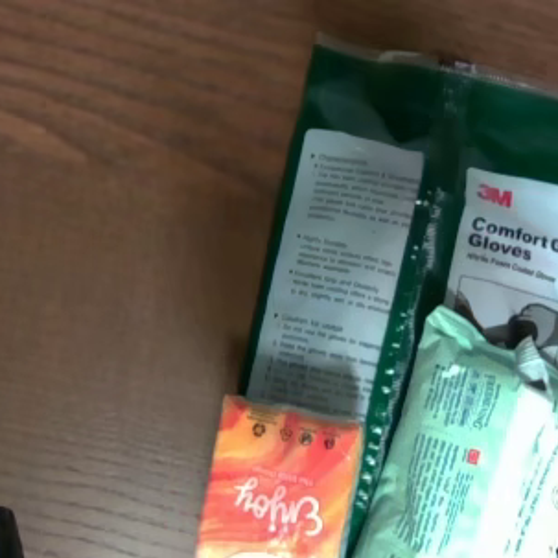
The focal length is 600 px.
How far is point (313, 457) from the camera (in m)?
0.204
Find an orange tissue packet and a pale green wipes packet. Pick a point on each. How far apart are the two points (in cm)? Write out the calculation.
Orange tissue packet: pixel (288, 453), depth: about 20.5 cm
Pale green wipes packet: pixel (499, 431), depth: about 21.5 cm
Gap in the image plane: about 7.6 cm
Depth gap = 21.5 - 20.5 = 1.0 cm
Total distance = sqrt(gap in the image plane^2 + depth gap^2) = sqrt(7.6^2 + 1.0^2) = 7.7 cm
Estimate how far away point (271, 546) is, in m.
0.203
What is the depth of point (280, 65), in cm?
25.9
